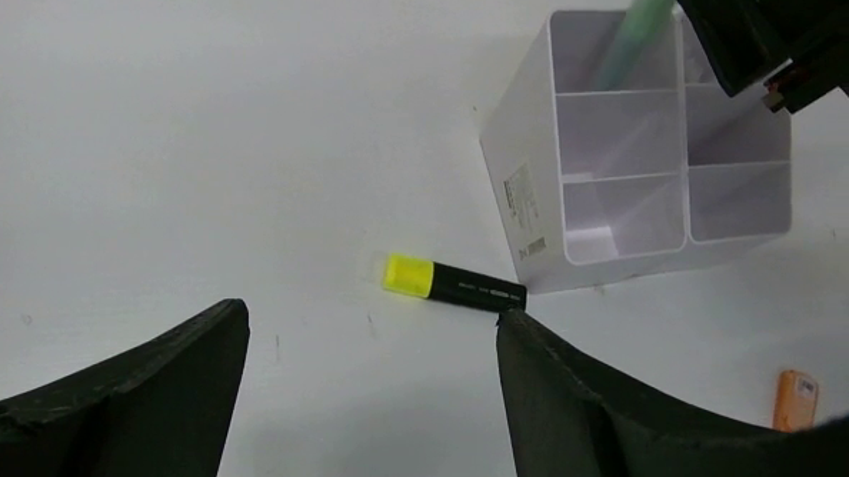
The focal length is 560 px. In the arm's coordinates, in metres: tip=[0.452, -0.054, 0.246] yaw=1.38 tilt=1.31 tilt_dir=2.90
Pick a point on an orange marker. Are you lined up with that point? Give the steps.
Orange marker: pixel (796, 396)
Where the gripper would land if lowered straight down: (307, 428)
Error right in the picture ≈ 0.365 m
Error up in the picture ≈ 0.034 m
Picture right, in the arm's axes = (cos(yaw), sin(yaw)) = (cos(1.38), sin(1.38)) = (0.190, 0.982)
Picture up, in the arm's axes = (-sin(yaw), cos(yaw)) = (-0.982, 0.190)
Move = error right × picture right + error up × picture up = 0.365 × (0.190, 0.982) + 0.034 × (-0.982, 0.190) = (0.036, 0.365) m
New position = tip + move = (0.452, -0.054) + (0.036, 0.365) = (0.488, 0.311) m
Distance to move = √(0.036² + 0.365²) = 0.367 m
Lined up (within 0.02 m)? 0.367 ≥ 0.02, so no
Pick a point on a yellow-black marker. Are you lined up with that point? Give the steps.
Yellow-black marker: pixel (415, 277)
Where the gripper would land if lowered straight down: (307, 428)
Error right in the picture ≈ 0.066 m
Error up in the picture ≈ 0.100 m
Picture right, in the arm's axes = (cos(yaw), sin(yaw)) = (cos(1.38), sin(1.38)) = (0.190, 0.982)
Picture up, in the arm's axes = (-sin(yaw), cos(yaw)) = (-0.982, 0.190)
Move = error right × picture right + error up × picture up = 0.066 × (0.190, 0.982) + 0.100 × (-0.982, 0.190) = (-0.086, 0.084) m
New position = tip + move = (0.452, -0.054) + (-0.086, 0.084) = (0.366, 0.030) m
Distance to move = √((-0.086)² + 0.084²) = 0.120 m
Lined up (within 0.02 m)? 0.120 ≥ 0.02, so no
